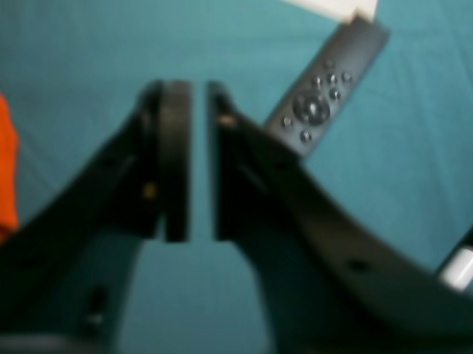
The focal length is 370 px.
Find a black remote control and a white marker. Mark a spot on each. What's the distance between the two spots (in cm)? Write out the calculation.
Black remote control: pixel (311, 104), depth ≈ 29.0 cm
White marker: pixel (460, 268), depth ≈ 26.6 cm
Difference across the image ≈ 15.8 cm
Depth difference = 29.0 − 26.6 = 2.4 cm
Total distance = √(difference across the image² + depth difference²) = √(15.8² + 2.4²) = 16.0 cm
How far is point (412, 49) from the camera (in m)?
0.336
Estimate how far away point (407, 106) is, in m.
0.317
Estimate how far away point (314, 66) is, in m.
0.305
